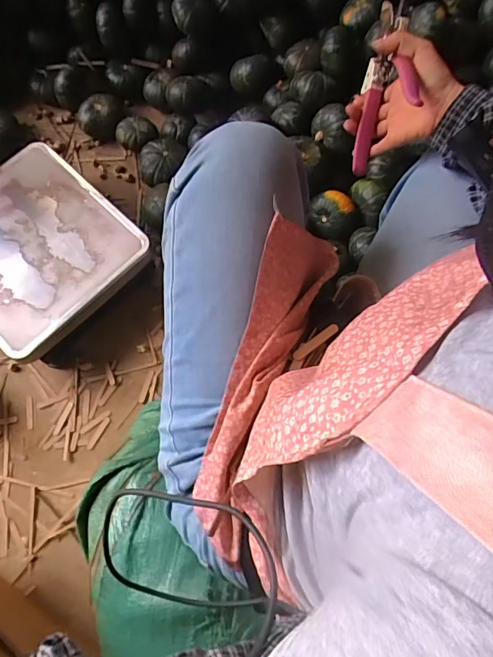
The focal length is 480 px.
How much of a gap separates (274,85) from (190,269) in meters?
0.62

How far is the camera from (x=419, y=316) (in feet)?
0.87

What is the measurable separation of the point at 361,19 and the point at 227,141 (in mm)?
561

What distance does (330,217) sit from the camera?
80.8 centimetres

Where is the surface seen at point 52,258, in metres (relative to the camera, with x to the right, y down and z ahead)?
(-0.323, -0.116, 0.791)

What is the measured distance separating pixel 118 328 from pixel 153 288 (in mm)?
95

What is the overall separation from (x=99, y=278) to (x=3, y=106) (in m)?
0.49

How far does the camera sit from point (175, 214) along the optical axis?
1.517 feet

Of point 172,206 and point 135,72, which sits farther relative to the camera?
point 135,72

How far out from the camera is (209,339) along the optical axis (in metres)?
0.46

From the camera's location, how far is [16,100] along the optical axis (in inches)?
38.06

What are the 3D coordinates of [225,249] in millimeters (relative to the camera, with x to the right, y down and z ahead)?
(-19, -72, 439)

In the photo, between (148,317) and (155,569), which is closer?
(155,569)

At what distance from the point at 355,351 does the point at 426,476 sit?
0.371 feet

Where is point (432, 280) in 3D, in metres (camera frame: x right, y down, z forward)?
(0.117, -0.030, 0.304)

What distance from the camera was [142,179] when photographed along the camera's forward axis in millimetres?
893

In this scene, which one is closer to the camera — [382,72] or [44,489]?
[382,72]

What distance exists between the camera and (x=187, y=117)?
90.2cm

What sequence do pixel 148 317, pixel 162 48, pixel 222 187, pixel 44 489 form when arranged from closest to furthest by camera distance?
pixel 222 187
pixel 44 489
pixel 148 317
pixel 162 48

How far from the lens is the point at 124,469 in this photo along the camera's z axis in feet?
1.97

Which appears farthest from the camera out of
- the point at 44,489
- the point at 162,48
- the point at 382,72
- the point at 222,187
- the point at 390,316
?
the point at 162,48

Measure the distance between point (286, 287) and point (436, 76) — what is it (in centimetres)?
25.0

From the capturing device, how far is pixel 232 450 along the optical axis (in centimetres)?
43.0
